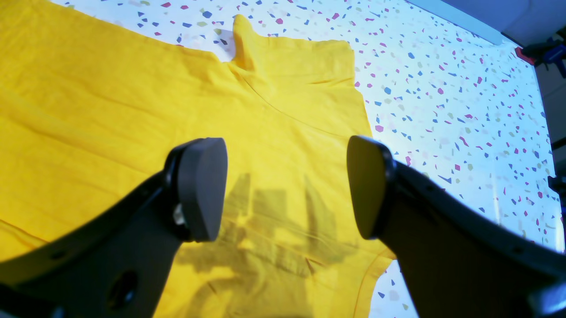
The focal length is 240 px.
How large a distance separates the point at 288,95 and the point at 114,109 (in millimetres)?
219

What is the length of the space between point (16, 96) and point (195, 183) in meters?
0.320

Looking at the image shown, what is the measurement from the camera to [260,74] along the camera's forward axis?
1.142 feet

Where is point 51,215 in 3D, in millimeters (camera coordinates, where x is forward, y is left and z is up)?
(228, 222, -54)

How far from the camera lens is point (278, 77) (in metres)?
0.359

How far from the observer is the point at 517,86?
1.693 ft

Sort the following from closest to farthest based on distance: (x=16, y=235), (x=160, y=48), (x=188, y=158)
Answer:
1. (x=188, y=158)
2. (x=16, y=235)
3. (x=160, y=48)

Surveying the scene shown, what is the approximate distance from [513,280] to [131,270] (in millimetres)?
88

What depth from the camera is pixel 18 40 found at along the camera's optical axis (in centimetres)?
27.7

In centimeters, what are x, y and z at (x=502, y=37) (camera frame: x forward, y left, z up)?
(52.8, -48.3, 27.1)

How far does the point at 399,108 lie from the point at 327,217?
0.761ft

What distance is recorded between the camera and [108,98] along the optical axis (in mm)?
283

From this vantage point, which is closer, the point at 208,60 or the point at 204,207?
the point at 204,207

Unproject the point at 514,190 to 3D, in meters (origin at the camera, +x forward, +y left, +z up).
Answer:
(0.393, -0.378, -0.051)

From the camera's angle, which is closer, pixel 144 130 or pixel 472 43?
pixel 144 130

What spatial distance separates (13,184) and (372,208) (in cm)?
32.2

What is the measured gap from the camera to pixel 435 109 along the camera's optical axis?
1.391ft

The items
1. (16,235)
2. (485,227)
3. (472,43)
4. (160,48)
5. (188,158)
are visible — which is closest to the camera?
(485,227)

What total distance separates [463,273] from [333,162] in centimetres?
27.4

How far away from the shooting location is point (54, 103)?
0.263 m

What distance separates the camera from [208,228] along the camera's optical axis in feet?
0.292

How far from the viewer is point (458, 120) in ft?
1.408

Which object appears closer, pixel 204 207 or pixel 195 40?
pixel 204 207
